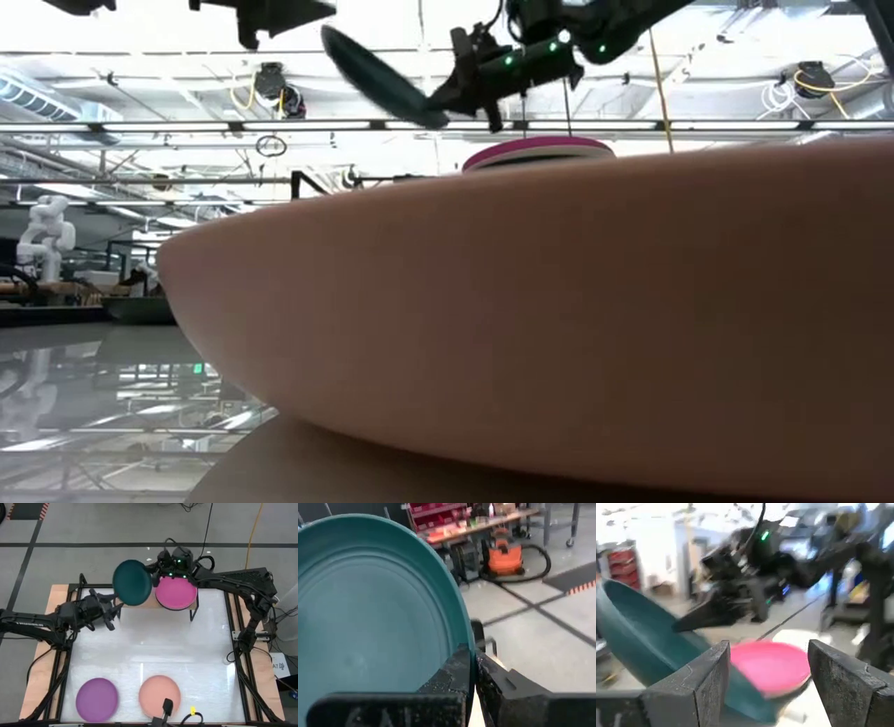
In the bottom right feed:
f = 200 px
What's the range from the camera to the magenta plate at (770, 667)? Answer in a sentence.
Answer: From the lens, the magenta plate at (770, 667) is about 43 centimetres away.
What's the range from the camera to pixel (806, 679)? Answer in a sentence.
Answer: From the lens, pixel (806, 679) is about 34 centimetres away.
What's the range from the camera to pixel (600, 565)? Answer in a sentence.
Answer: From the lens, pixel (600, 565) is about 255 centimetres away.
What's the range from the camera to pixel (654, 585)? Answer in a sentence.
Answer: From the lens, pixel (654, 585) is about 654 centimetres away.
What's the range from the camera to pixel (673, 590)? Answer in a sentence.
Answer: From the lens, pixel (673, 590) is about 646 centimetres away.
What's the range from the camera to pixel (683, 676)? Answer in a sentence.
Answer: From the lens, pixel (683, 676) is about 7 centimetres away.
